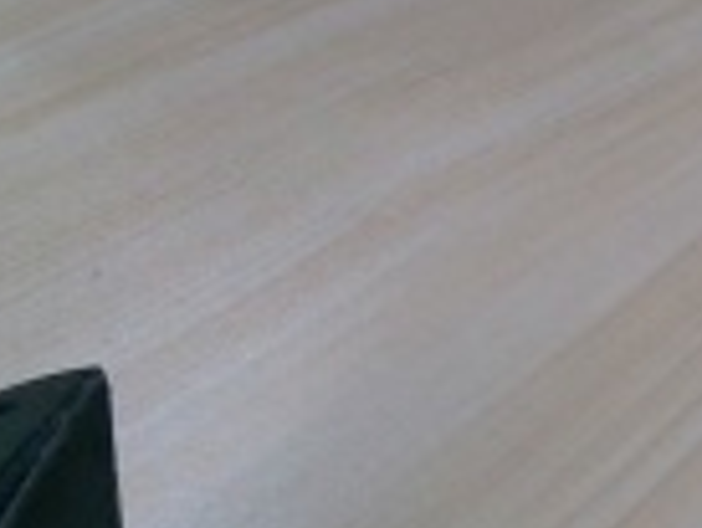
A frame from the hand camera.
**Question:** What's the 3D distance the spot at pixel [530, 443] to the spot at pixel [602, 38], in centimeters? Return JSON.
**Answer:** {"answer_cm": 10.4}

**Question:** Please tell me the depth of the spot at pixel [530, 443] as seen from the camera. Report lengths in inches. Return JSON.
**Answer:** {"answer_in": 7.0}

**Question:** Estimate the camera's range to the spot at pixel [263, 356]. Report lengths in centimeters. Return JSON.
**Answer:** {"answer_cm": 17.3}

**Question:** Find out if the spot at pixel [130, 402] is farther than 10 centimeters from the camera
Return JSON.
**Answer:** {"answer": true}

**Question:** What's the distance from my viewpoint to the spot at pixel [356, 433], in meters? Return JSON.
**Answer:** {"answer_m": 0.169}

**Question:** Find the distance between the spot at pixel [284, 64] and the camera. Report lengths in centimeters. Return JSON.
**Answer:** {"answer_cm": 21.0}

